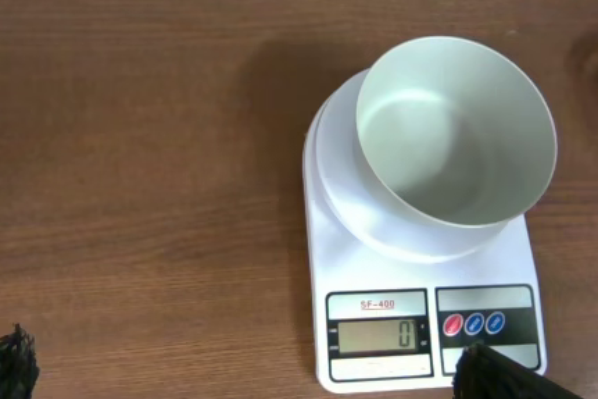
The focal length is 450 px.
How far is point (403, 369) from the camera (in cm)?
28.6
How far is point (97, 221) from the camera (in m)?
0.314
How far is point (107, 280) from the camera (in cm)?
30.3
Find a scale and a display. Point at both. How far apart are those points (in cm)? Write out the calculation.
Scale: at (423, 291), depth ≈ 29.5 cm
Display: at (386, 335), depth ≈ 28.8 cm
Offset in the image plane ≈ 3.8 cm
Depth offset = 29.5 − 28.8 = 0.7 cm
Distance = √(offset in the image plane² + depth offset²) = √(3.8² + 0.7²) = 3.9 cm
